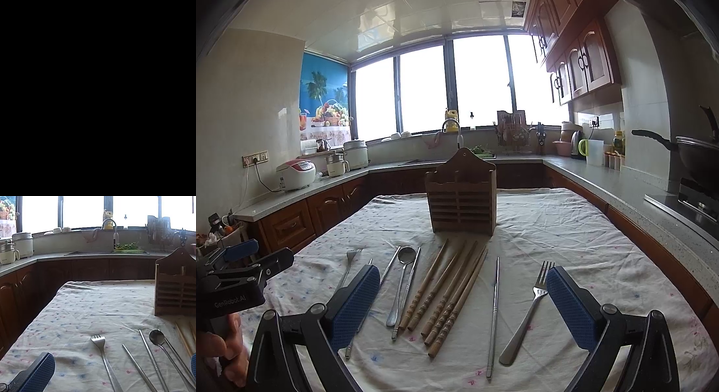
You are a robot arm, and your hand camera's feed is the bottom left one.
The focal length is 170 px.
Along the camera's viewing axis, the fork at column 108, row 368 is 26.1cm out.
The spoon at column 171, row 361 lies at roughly 25.8cm from the camera.
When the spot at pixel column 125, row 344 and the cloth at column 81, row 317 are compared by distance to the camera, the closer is the spot at pixel column 125, row 344.
